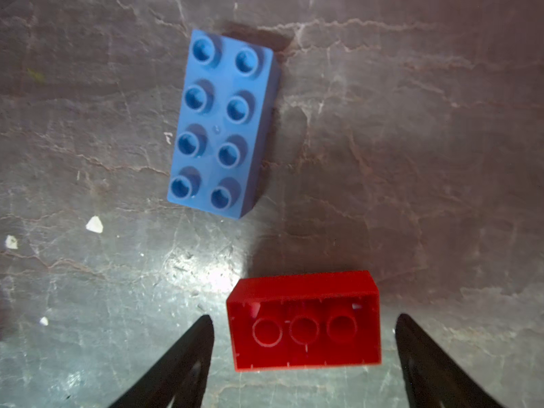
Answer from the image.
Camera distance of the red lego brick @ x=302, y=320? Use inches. Roughly 4.0in.
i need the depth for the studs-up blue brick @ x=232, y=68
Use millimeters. It's 86mm away.
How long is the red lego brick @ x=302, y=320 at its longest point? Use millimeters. 64mm end to end.
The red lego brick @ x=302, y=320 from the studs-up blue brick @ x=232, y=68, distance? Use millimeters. It's about 101mm.
